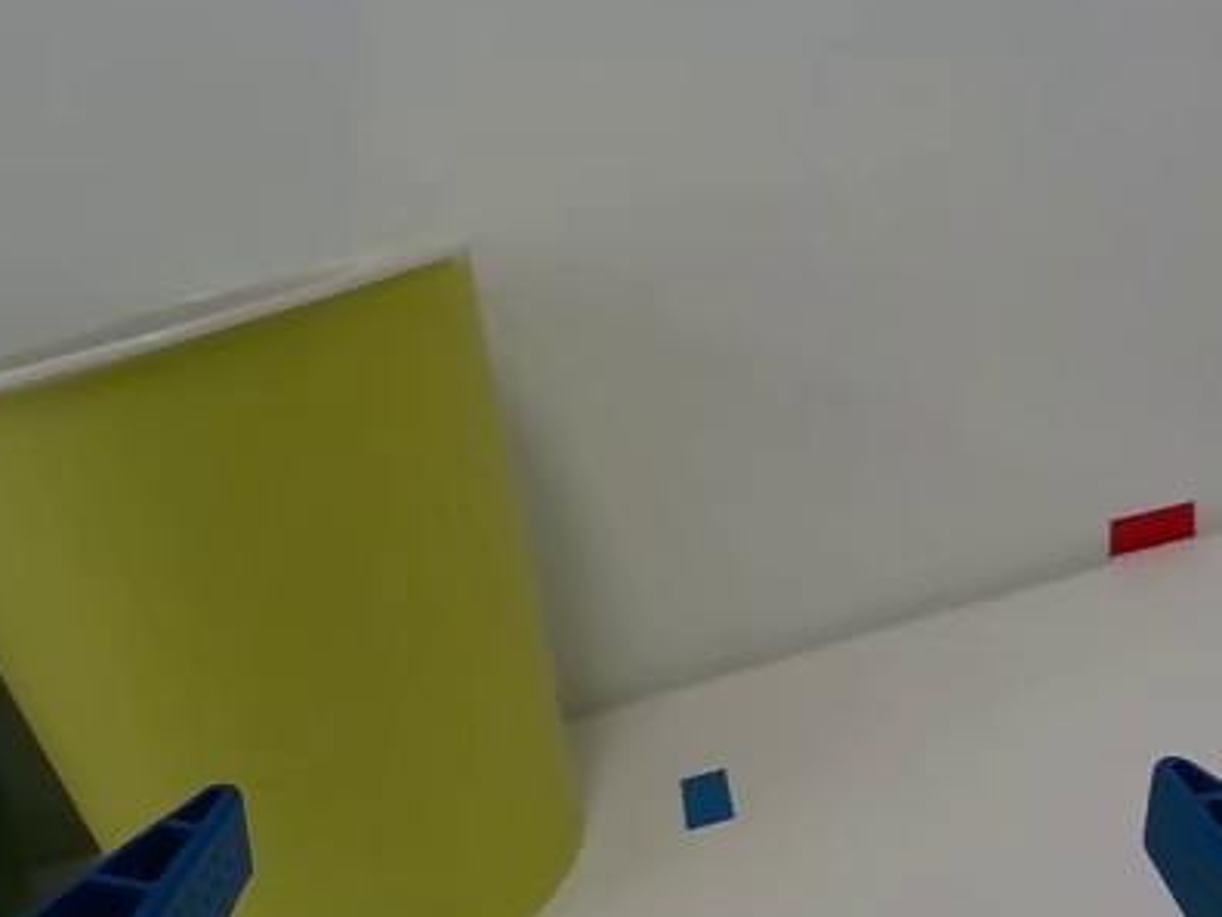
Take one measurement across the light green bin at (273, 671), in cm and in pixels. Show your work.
Actual size ≈ 16.8 cm
Edges: (23, 713), (539, 602)
Apparent size = √((539 - 23)² + (713 - 602)²) = 528 px
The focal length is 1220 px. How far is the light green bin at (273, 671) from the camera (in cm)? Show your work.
Depth = focal length · actual size / apparent size = 1220 · 16.8 / 528 = 38.8 cm
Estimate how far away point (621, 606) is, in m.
0.561
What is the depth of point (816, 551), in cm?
56.8
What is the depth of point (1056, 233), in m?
0.537
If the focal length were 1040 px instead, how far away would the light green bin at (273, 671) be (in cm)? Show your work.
Depth = focal length · actual size / apparent size = 1040 · 16.8 / 528 = 33.1 cm
